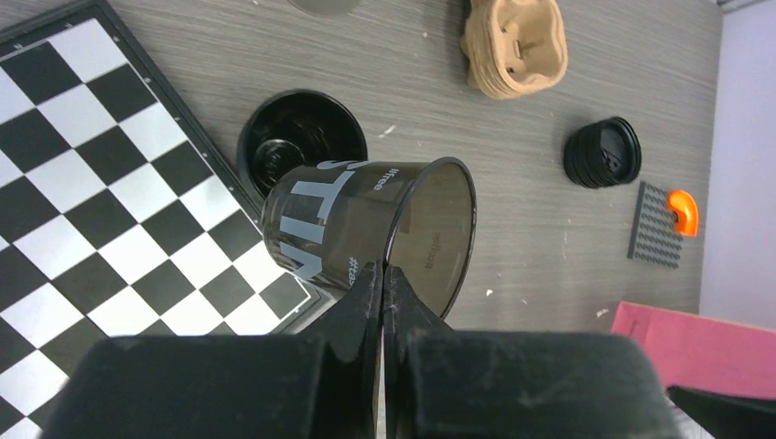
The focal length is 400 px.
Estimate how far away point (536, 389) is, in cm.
3.1
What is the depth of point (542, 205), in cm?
54.2
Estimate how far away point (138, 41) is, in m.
0.311
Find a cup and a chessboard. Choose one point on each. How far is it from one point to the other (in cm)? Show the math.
Cup: pixel (354, 212), depth ≈ 16.4 cm
Chessboard: pixel (135, 258), depth ≈ 31.5 cm
Offset across the image ≈ 19.2 cm
Depth offset = 31.5 − 16.4 = 15.1 cm
Total distance = √(offset across the image² + depth offset²) = √(19.2² + 15.1²) = 24.4 cm
